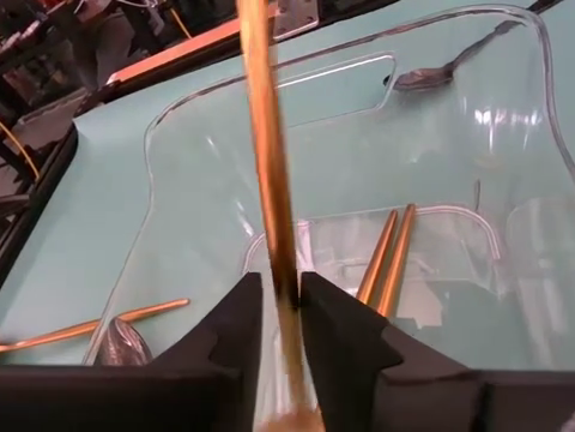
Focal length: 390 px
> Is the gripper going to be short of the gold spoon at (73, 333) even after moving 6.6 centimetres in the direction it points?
yes
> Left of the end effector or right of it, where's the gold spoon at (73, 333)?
left
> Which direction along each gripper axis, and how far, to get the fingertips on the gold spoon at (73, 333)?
left: 13.3 centimetres / down: 11.6 centimetres / forward: 13.6 centimetres
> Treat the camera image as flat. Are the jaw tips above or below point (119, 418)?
above
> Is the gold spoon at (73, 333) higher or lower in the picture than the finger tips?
lower
